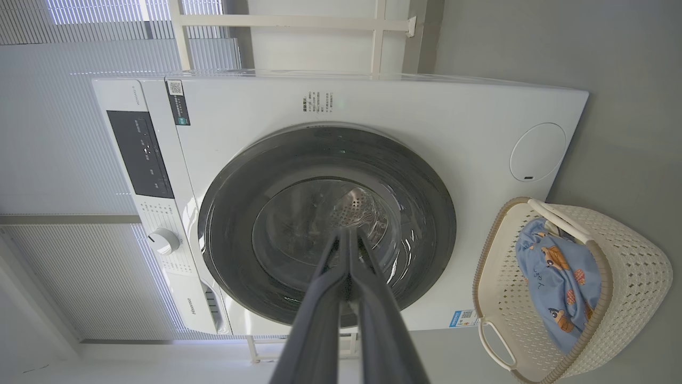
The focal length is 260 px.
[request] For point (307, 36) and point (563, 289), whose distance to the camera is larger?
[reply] Point (307, 36).
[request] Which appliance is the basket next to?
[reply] The basket is next to the washing machine.
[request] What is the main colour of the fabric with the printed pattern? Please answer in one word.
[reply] Blue
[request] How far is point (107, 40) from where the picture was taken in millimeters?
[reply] About 1230 millimeters.
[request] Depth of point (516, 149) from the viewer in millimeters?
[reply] About 449 millimeters.
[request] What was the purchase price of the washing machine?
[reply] The purchase price of the washing machine cannot be determined from the photo.
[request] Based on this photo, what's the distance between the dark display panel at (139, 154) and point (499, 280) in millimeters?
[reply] About 712 millimeters.
